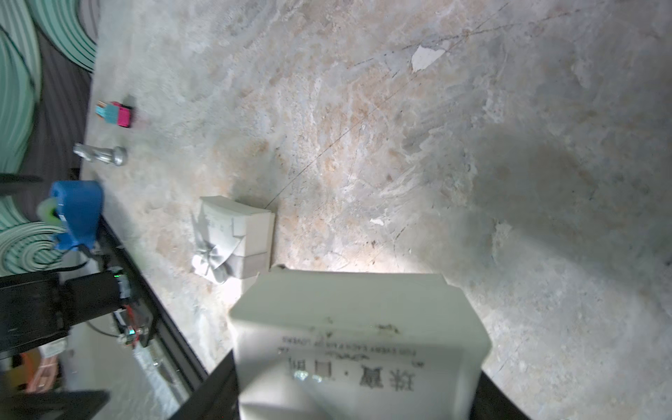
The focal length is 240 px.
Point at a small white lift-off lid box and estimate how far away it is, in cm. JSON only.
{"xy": [356, 309], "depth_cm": 7.0}
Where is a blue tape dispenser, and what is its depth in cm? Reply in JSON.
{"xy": [77, 215], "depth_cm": 39.6}
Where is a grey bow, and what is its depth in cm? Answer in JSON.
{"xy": [211, 258], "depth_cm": 21.5}
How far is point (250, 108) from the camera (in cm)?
24.3
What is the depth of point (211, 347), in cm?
29.2
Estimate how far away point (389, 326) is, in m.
0.064
